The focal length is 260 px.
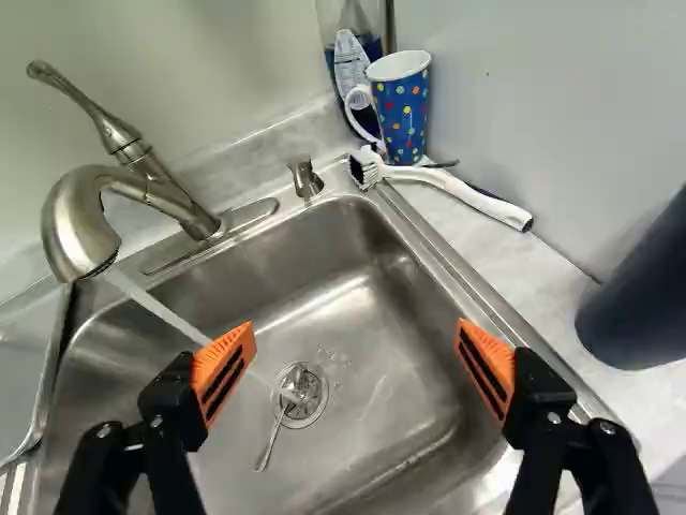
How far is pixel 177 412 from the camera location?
0.106 metres

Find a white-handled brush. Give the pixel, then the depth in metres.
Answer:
(456, 188), 0.364 metres

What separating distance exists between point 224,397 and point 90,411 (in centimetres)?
40.9

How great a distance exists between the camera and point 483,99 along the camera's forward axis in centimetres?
30.3

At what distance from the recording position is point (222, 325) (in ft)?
1.720

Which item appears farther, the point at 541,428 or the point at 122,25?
the point at 122,25

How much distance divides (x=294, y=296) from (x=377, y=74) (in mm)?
416

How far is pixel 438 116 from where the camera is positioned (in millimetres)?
390

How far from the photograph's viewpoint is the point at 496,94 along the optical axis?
285 mm

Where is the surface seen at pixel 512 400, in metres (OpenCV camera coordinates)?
(0.073, 0.061, 0.116)

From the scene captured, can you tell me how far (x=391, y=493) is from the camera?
13.38 inches

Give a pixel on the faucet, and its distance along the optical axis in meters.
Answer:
(162,203), 0.334 meters

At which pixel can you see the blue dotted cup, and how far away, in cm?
(406, 113), 36.6 cm

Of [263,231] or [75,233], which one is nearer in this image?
[75,233]

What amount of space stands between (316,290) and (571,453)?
48.3 cm

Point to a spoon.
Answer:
(273, 432)

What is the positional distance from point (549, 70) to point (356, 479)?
546mm

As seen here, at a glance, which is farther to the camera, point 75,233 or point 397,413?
point 397,413

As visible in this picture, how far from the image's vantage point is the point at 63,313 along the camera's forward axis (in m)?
0.399

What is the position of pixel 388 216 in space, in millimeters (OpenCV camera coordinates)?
(54, -79, 393)

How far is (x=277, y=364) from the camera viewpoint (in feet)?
1.704
